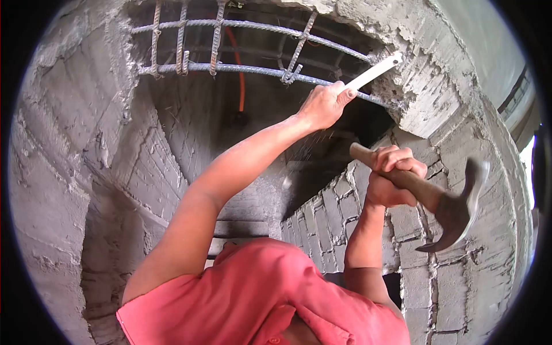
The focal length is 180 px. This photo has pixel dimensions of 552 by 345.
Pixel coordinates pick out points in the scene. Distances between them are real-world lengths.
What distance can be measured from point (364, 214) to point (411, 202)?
0.480ft

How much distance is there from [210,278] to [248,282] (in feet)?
0.17

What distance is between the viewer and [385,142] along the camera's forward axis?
0.82 meters

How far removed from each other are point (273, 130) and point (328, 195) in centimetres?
121.8

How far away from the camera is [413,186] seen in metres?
0.18

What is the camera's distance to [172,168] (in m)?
0.66

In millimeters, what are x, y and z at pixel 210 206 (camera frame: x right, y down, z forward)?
(-113, 63, 276)

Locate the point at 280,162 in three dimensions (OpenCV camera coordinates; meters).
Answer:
(0.060, -0.119, 3.254)

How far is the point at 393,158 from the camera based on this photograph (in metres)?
0.22

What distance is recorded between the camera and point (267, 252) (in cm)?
32.3

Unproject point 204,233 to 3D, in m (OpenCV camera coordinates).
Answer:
(-0.108, 0.096, 0.234)

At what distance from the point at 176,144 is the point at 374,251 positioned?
958 millimetres

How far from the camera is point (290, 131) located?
32.2 cm

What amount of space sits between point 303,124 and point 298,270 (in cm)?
28.5

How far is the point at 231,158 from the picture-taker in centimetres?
30.7

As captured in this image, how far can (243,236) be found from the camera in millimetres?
1675

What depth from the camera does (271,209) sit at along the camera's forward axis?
2.83m
